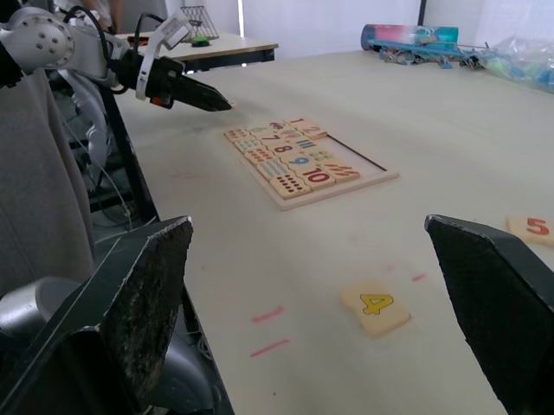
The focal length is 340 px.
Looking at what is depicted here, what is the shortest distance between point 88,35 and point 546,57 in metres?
0.690

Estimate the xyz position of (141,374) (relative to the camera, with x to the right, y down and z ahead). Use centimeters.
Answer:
(-2.7, 3.4, 6.6)

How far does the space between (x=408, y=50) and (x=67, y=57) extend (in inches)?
28.02

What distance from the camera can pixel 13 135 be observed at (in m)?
0.432

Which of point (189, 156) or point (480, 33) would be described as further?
point (480, 33)

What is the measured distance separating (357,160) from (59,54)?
1.174ft

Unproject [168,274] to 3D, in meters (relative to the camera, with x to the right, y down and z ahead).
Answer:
(-0.027, 0.017, 0.083)

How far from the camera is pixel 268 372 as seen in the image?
0.554 ft

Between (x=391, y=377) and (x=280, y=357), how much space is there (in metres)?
0.056

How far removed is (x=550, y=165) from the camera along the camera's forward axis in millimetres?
330

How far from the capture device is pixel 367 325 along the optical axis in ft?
0.619

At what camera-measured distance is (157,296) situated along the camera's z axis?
0.076 m

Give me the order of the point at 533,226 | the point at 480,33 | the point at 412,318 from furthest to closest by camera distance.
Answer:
1. the point at 480,33
2. the point at 533,226
3. the point at 412,318

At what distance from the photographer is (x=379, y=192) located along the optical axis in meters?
0.306

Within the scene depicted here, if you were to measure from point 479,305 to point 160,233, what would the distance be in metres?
0.076

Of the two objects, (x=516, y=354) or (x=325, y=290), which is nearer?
(x=516, y=354)

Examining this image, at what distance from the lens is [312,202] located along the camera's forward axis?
0.299 m

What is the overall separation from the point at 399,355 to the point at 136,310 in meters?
0.151

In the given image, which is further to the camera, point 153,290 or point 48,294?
point 48,294

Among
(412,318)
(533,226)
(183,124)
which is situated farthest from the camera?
(183,124)

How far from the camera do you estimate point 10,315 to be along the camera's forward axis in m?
0.331

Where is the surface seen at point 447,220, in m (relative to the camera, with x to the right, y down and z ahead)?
(0.046, 0.004, 0.090)

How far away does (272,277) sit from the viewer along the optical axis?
0.225m
